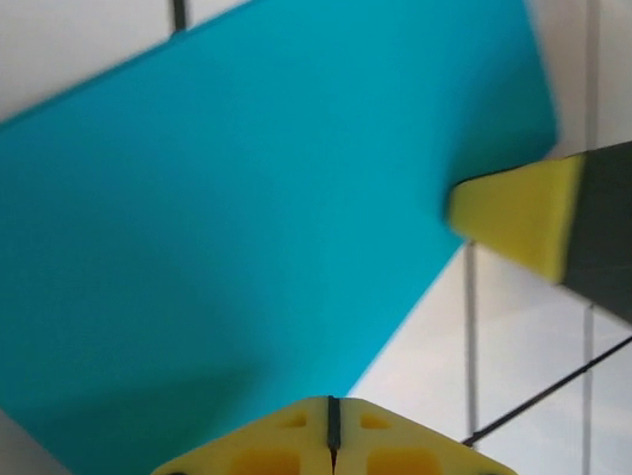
1. how much further is pixel (x=443, y=208) than pixel (x=1, y=314) from the cam
Options: 13.1 cm | 23.9 cm | 43.6 cm | 7.2 cm
7.2 cm
2. What's the distance to pixel (x=27, y=85) from the camera position?
Options: 15.0 cm | 8.3 cm
8.3 cm
3. Please tell me whether pixel (x=188, y=172) or pixel (x=261, y=470) is farther from the camera.
Options: pixel (x=188, y=172) | pixel (x=261, y=470)
pixel (x=188, y=172)
4. distance from camera to pixel (x=543, y=120)?
Options: 19.1 cm | 11.0 cm | 33.5 cm | 58.5 cm
19.1 cm
5. What depth would a depth sensor at the camera report for pixel (x=88, y=368)?
Options: 5.8 cm | 3.7 cm | 9.0 cm
9.0 cm
6. How far does pixel (x=88, y=368) sit from pixel (x=27, y=85)?
Options: 20.6 cm | 5.3 cm | 40.8 cm | 10.4 cm
5.3 cm
7. What's the as-the-crow-flies distance from pixel (x=188, y=172) to pixel (x=443, y=208)?
Options: 23.6 cm | 8.6 cm | 14.3 cm
8.6 cm
